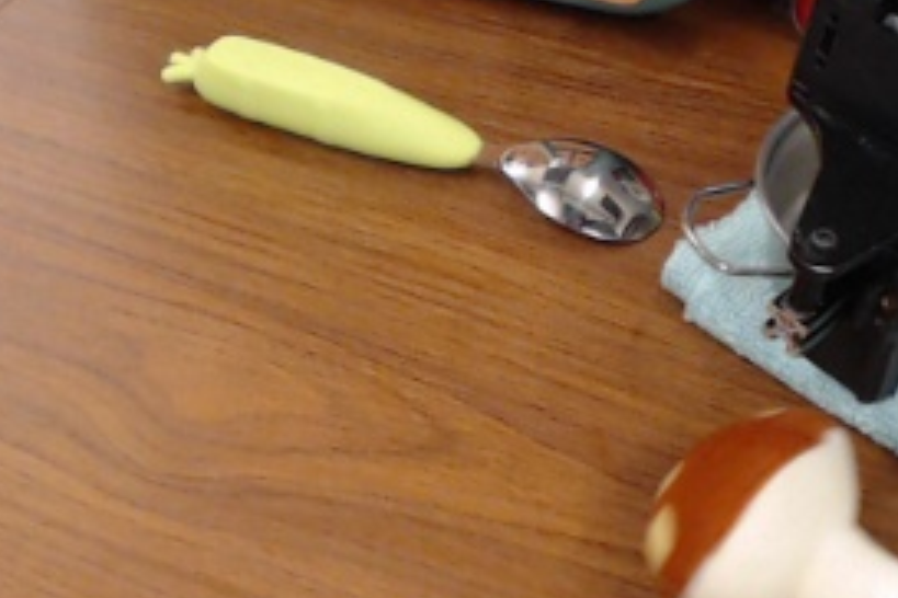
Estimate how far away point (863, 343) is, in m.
0.437
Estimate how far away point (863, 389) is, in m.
0.453
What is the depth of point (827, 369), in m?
0.465
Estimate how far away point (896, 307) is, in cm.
42.3
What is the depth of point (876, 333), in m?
0.432
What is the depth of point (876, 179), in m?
0.416
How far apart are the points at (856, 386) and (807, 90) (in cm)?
6.9
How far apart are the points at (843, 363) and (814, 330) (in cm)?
4.3
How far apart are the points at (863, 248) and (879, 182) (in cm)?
2.0
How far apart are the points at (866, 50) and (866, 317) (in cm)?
5.7
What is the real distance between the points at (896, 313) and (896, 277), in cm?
0.9
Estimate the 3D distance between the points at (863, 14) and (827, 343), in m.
0.084
